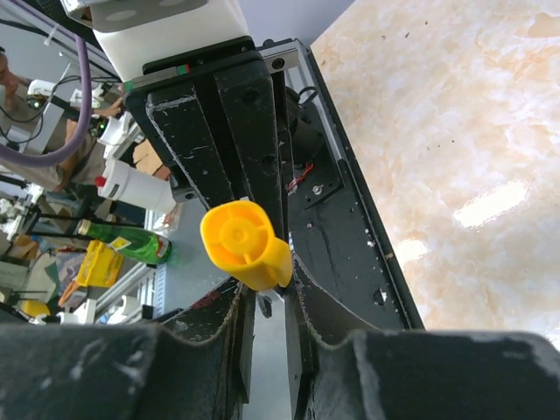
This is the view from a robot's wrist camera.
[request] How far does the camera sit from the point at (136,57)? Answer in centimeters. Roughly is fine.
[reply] 14 cm
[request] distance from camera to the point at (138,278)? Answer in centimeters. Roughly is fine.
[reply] 82 cm
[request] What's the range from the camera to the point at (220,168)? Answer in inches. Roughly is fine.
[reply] 6 in
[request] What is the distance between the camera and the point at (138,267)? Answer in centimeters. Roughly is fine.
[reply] 81 cm
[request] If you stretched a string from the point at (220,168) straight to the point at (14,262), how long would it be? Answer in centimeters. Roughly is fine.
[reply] 402 cm
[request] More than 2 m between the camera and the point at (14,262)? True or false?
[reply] true
